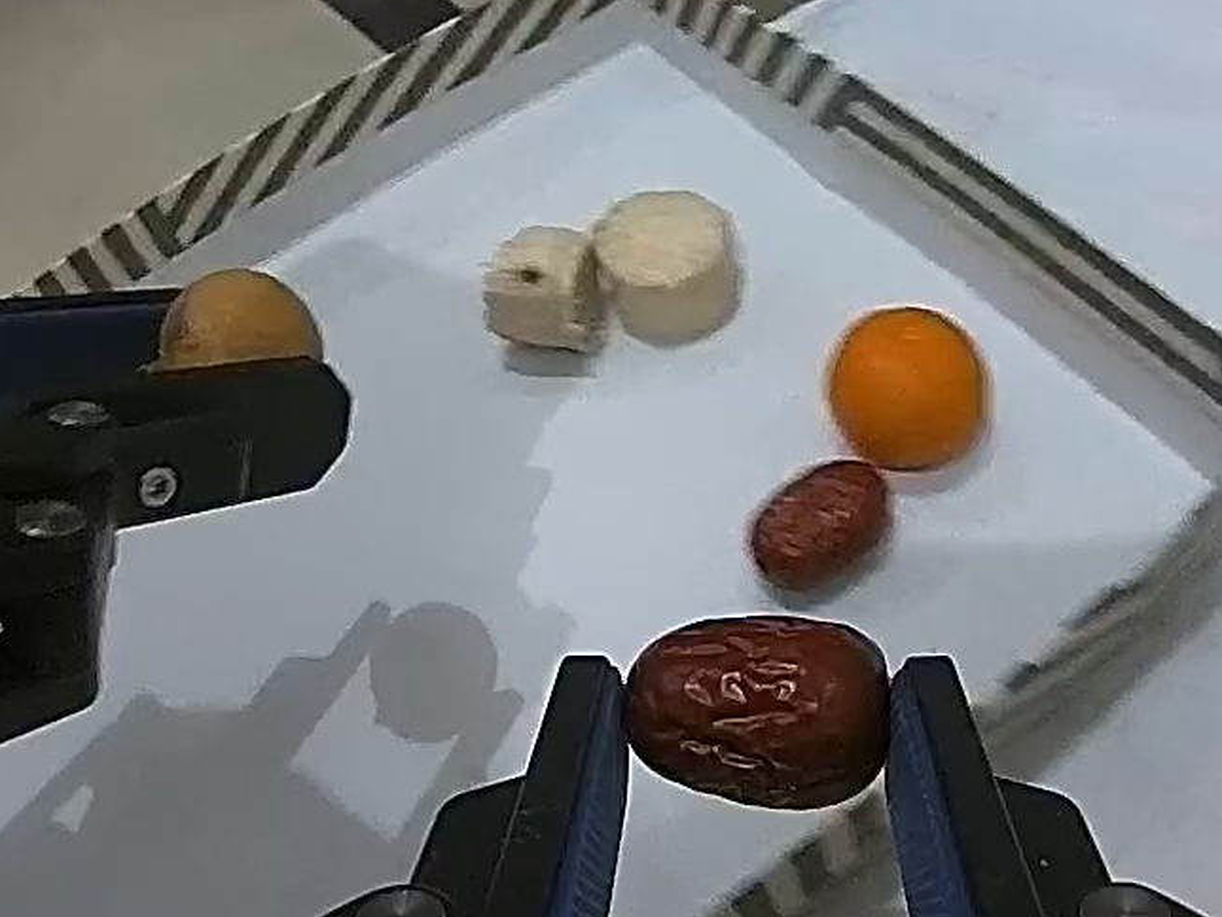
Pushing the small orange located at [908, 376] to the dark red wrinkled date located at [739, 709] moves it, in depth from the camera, closer
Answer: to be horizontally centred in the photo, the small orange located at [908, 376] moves left.
